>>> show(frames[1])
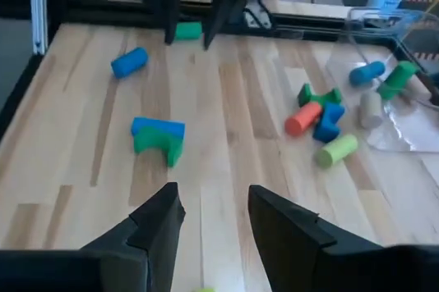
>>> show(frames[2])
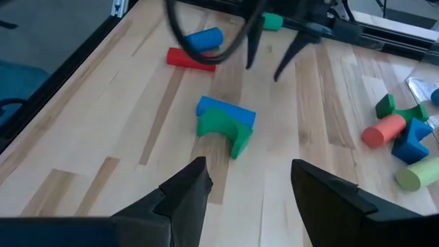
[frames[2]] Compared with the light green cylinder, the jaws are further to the left in the image.
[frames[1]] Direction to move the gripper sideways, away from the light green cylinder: left.
